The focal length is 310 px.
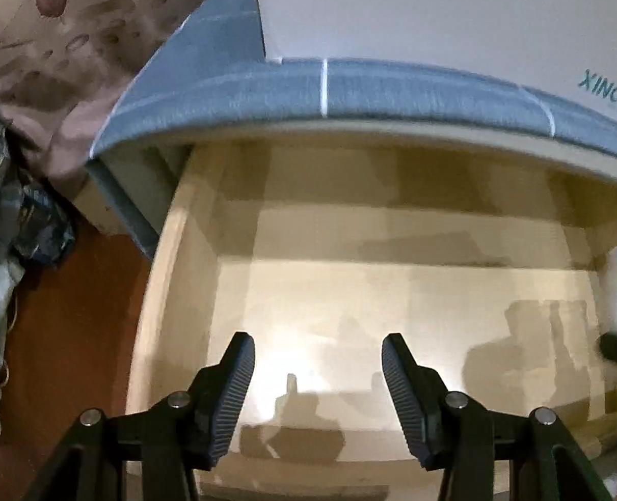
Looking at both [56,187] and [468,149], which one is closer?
[468,149]

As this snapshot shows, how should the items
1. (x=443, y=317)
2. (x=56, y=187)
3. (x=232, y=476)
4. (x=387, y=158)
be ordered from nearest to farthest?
(x=232, y=476), (x=443, y=317), (x=387, y=158), (x=56, y=187)

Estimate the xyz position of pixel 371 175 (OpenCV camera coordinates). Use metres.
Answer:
(0.060, -0.072, 0.290)

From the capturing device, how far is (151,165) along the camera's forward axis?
0.606 ft

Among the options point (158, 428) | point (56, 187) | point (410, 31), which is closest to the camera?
point (158, 428)

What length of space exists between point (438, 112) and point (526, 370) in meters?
0.218

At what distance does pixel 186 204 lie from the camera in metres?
0.198

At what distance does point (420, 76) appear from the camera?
0.454 ft

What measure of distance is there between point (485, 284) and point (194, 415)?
0.808ft

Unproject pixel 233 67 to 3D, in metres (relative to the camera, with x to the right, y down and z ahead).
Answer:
(-0.045, -0.106, 0.156)

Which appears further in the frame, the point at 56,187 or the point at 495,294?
the point at 56,187

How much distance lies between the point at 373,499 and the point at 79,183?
65.2cm

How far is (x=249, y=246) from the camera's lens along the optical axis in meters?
0.260

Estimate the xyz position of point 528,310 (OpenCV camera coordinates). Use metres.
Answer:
(0.194, 0.053, 0.222)

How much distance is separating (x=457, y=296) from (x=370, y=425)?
0.124 m

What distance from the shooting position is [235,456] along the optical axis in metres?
0.187

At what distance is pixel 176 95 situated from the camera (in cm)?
14.2

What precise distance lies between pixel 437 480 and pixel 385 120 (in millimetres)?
241

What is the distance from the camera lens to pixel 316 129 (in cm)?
13.5

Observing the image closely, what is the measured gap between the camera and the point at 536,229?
0.257 meters

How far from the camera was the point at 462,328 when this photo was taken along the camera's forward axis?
0.222 meters

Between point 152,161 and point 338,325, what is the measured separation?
178 mm

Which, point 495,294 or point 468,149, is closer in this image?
point 468,149
